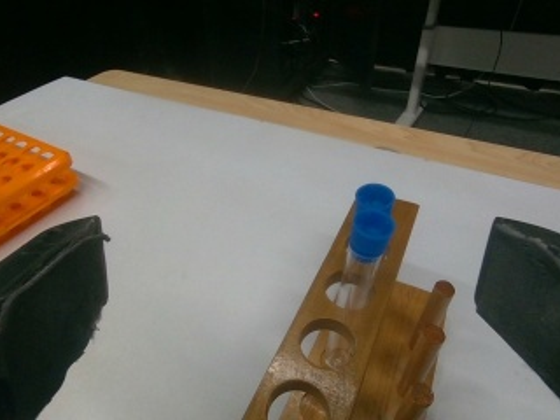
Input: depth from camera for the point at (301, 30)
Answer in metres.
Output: 1.882
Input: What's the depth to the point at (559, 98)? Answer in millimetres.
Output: 1828
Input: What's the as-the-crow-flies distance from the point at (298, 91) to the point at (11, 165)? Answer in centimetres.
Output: 174.8
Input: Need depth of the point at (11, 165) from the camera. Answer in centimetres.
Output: 33.7
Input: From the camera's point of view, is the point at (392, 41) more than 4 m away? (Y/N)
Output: N
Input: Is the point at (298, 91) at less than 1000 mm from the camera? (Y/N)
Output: N
